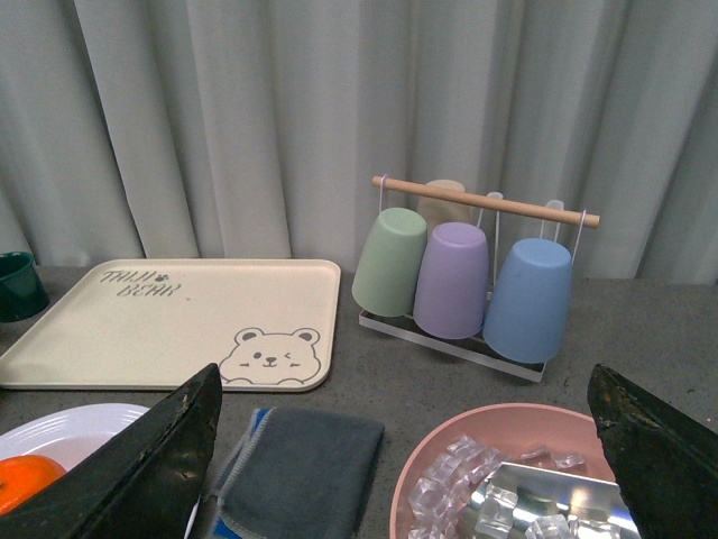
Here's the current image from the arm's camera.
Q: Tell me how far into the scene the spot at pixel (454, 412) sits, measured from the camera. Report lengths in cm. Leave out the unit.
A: 45.2
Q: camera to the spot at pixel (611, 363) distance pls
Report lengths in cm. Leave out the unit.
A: 51.1
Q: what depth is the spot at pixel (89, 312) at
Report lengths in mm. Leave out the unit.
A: 609
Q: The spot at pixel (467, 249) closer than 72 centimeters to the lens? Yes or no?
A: Yes.
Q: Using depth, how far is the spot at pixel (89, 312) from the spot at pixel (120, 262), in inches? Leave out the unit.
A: 4.8
